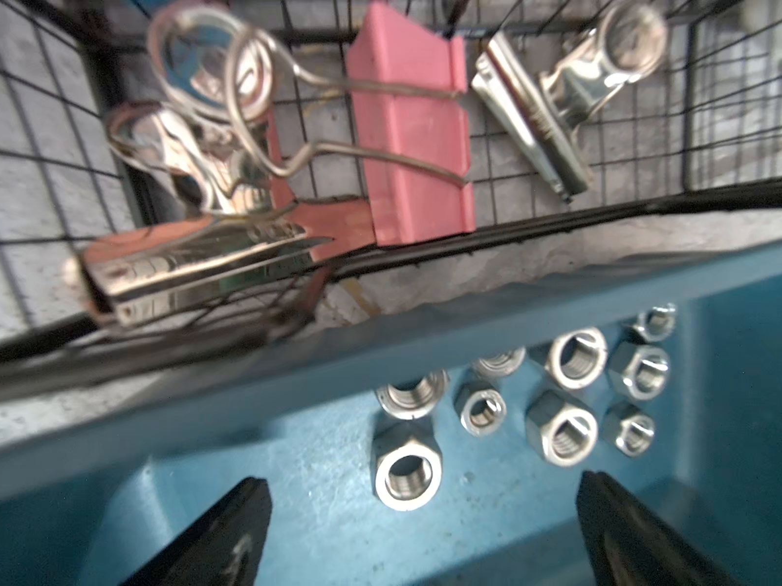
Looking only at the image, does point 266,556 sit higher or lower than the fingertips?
Lower.
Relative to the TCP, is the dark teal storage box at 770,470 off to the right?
Yes.
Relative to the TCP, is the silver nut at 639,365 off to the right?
Yes.
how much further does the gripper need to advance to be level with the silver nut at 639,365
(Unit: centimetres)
About 4.6 cm.
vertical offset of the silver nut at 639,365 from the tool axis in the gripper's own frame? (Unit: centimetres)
Up: 0.5 cm.
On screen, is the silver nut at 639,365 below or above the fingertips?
Above.
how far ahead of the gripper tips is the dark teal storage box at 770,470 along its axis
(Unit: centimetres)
About 1.8 cm.
